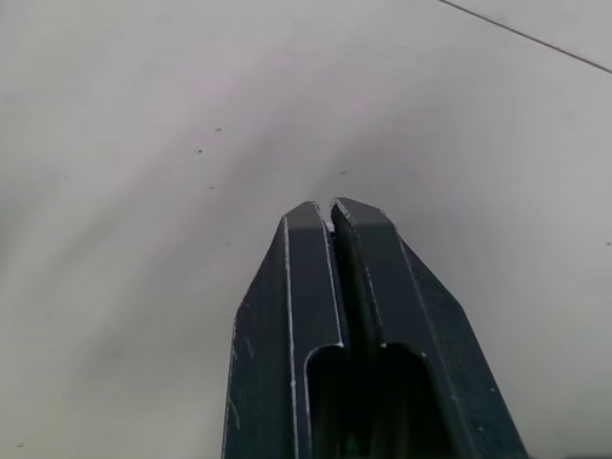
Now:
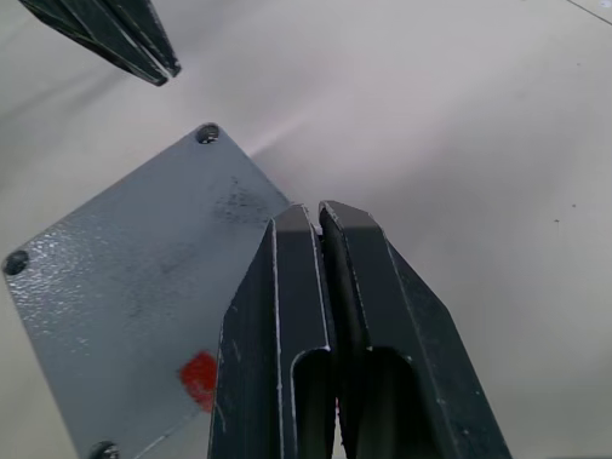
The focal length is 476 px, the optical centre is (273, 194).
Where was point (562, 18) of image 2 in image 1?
out of view
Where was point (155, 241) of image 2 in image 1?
out of view
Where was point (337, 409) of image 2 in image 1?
on the gripper
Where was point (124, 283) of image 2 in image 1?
out of view
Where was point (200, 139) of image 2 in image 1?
moved
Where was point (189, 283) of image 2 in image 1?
out of view
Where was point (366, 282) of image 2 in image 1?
on the gripper
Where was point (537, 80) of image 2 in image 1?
out of view
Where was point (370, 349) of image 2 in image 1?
on the gripper
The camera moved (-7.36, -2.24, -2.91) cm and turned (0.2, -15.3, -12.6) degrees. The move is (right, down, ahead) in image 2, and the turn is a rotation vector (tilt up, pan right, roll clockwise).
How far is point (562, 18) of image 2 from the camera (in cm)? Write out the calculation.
Same point in image 1: out of view, so can't triangulate
Estimated depth ~ 22.7 cm
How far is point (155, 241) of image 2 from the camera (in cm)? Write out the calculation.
Same point in image 1: out of view, so can't triangulate
Estimated depth ~ 12.6 cm
